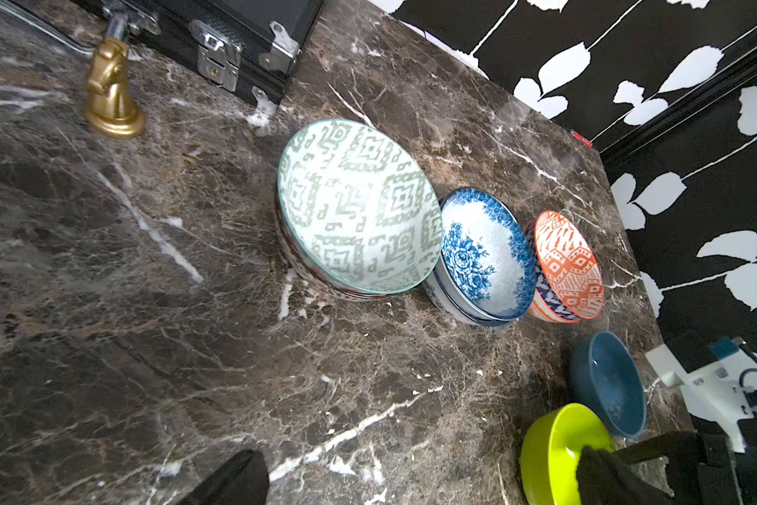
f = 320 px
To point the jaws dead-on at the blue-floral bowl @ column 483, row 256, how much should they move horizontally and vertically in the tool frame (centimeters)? right 6.4; down 4.1
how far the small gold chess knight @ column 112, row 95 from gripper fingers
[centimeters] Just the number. 25.3
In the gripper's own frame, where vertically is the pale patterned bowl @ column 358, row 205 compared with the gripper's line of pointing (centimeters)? up 2.1
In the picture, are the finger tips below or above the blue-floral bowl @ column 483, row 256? below
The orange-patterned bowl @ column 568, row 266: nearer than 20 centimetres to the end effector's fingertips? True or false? false
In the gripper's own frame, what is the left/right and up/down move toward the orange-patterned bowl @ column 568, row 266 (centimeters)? right 16.8; down 6.5
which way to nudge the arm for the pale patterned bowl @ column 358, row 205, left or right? left
